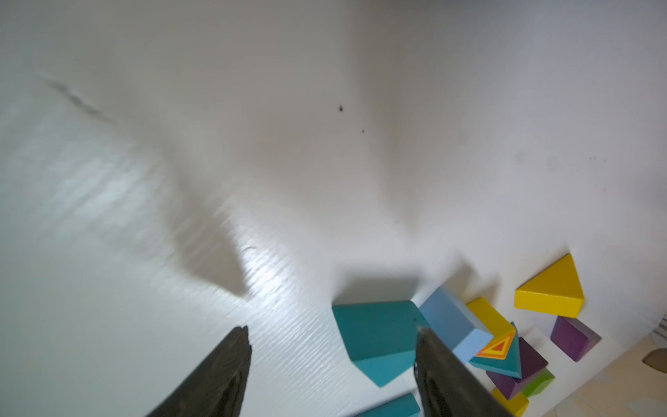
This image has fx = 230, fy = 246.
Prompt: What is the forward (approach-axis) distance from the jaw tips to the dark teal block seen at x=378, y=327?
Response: approx. 0.021 meters

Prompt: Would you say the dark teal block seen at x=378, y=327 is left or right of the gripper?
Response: right

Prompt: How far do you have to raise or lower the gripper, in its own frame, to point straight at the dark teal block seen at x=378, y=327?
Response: down by 0.021 meters

